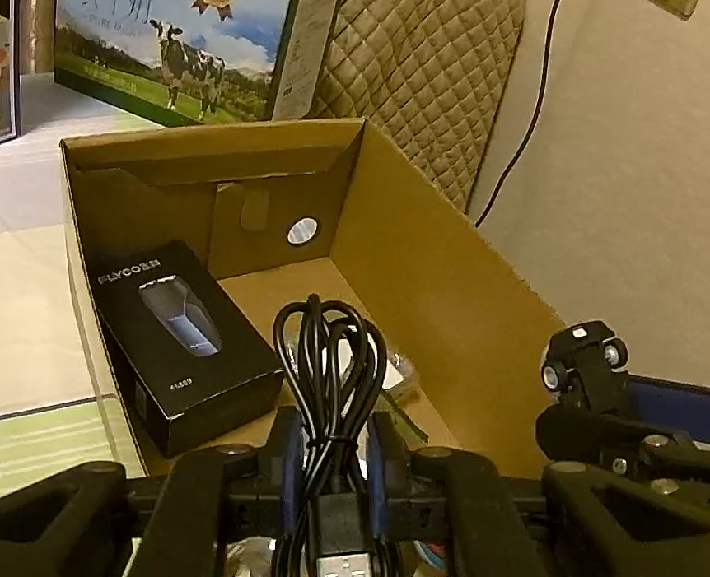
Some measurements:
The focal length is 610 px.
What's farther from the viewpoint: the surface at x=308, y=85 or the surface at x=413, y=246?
The surface at x=308, y=85.
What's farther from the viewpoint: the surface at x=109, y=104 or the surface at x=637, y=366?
The surface at x=637, y=366.
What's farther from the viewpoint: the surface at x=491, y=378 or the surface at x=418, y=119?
The surface at x=418, y=119.
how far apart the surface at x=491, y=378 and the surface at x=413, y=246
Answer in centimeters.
10.1 centimeters.
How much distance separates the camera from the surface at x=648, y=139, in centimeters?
74.2 centimeters.
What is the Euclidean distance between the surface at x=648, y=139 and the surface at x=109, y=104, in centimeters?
67.0 centimeters.
